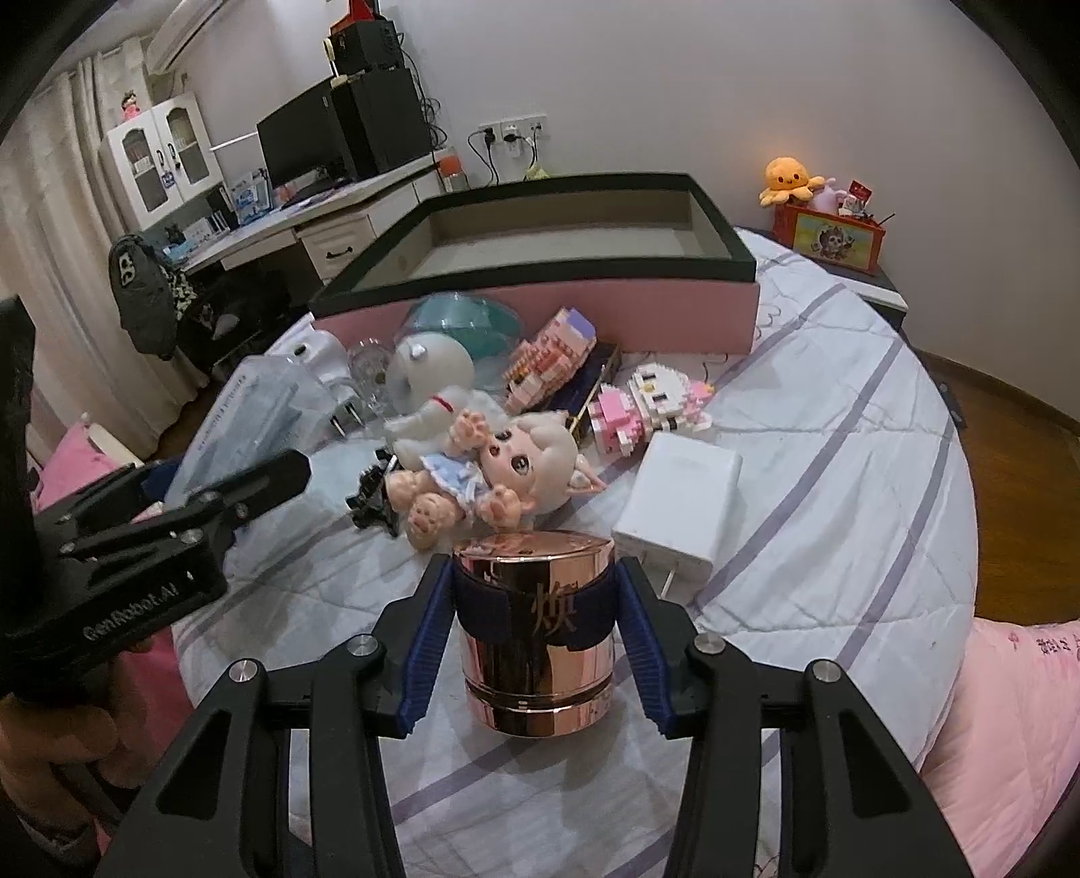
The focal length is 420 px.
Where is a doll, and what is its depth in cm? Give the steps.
Position in the image: (511, 473)
Endpoints: (395, 510), (569, 434)
Apparent size = sqrt((569 - 395)^2 + (510 - 434)^2) = 190 px
Real size: about 7.2 cm
Depth = focal length * real size / apparent size = 420 * 7.2 / 190 = 15.9 cm
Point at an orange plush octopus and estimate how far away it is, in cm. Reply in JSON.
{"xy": [785, 178], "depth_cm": 78.5}
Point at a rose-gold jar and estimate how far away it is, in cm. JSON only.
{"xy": [534, 592], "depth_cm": 9.4}
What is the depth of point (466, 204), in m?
0.381
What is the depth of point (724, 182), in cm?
99.4
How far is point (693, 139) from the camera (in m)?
0.921
